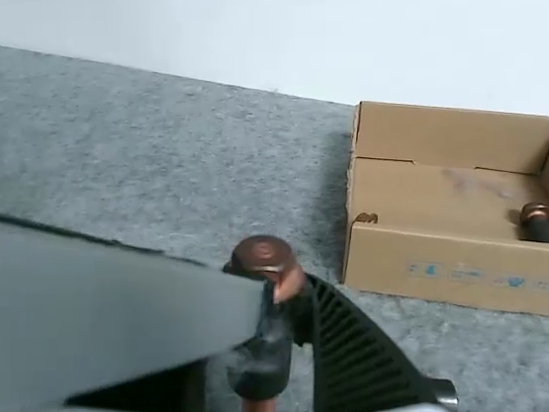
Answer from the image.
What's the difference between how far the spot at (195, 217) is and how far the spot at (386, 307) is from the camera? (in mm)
68 mm behind.
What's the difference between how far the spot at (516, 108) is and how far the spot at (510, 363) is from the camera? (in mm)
193 mm behind.
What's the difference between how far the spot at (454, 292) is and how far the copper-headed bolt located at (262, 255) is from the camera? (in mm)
144 mm behind.
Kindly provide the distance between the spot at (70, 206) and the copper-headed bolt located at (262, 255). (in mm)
About 274 mm apart.
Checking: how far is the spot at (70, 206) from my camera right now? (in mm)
It's about 342 mm away.
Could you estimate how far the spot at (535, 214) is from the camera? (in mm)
Maybe 314 mm.
